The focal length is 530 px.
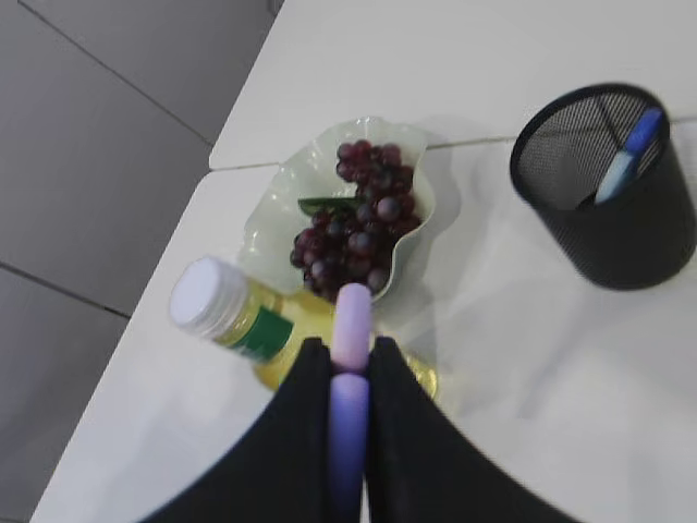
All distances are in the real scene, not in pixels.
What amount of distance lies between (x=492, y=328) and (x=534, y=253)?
6.5 centimetres

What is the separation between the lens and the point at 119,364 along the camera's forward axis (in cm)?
71.3

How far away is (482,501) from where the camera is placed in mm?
63

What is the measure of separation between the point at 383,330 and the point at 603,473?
0.199 m

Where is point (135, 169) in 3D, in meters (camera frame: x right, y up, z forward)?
(-0.472, 0.157, 1.177)

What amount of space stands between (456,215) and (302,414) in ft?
1.310

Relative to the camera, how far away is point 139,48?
1188mm

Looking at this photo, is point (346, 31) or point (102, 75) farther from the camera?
point (102, 75)

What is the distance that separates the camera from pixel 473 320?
0.408 m

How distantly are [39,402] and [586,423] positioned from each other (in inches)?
41.60

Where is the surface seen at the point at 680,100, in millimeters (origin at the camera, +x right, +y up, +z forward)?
(237, 101, 388)

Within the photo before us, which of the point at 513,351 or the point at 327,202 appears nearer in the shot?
the point at 513,351

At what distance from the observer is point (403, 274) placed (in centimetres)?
47.5

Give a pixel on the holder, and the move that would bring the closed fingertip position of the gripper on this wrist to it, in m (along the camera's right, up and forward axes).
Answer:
(621,219), offset (0.144, 0.037, 0.163)

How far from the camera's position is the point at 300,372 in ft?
0.327

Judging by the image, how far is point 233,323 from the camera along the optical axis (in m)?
0.285

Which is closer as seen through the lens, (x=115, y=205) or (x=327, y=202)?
(x=327, y=202)

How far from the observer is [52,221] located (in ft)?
3.457
